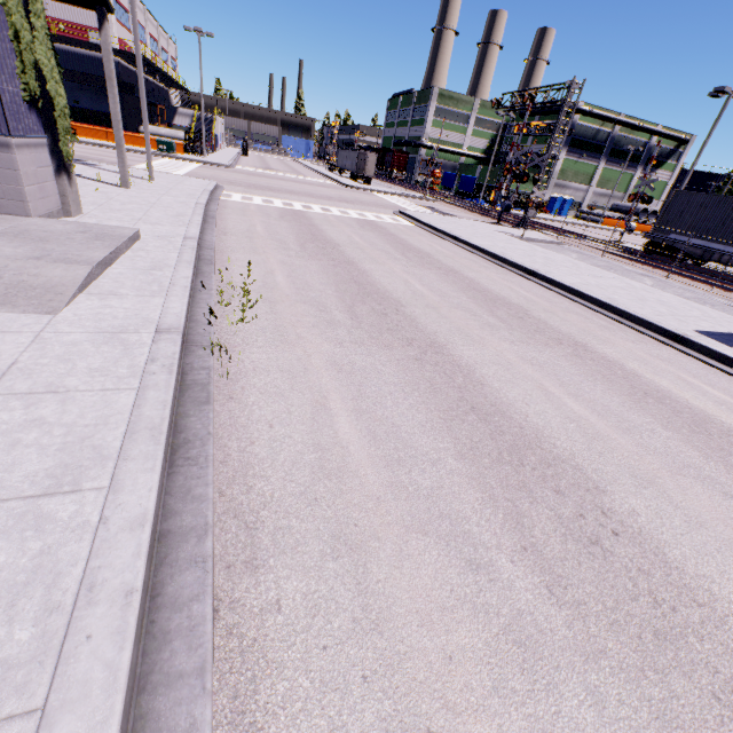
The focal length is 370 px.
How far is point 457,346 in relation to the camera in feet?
23.0

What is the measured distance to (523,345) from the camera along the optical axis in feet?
25.0

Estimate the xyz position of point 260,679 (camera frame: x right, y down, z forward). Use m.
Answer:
(-0.63, 1.87, 2.19)

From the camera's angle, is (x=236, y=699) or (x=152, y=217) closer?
(x=236, y=699)

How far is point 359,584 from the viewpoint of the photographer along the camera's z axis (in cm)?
277

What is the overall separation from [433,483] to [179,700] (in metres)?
2.56

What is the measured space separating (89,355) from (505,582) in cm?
494

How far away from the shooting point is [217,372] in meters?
4.89

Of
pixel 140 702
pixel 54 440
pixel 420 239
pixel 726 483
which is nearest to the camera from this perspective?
pixel 140 702

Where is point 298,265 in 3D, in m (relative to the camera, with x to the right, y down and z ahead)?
(-1.86, -2.77, 10.02)

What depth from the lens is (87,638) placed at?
1988 mm

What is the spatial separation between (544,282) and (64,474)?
45.8 feet

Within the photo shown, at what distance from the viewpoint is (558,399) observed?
19.2 feet

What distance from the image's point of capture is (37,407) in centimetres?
344

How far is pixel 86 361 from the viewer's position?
419 centimetres

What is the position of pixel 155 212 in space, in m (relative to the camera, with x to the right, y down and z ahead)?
(-6.64, -4.84, 11.52)

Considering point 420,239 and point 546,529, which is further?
point 420,239

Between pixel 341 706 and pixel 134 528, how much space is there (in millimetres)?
1756

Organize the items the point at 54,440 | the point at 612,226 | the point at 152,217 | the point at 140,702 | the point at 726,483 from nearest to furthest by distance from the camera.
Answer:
the point at 140,702 < the point at 54,440 < the point at 726,483 < the point at 152,217 < the point at 612,226

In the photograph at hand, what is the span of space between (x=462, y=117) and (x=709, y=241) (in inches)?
2248

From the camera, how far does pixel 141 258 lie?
24.8 feet

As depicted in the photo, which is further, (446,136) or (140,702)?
(446,136)

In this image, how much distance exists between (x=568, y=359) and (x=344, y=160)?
57894 mm
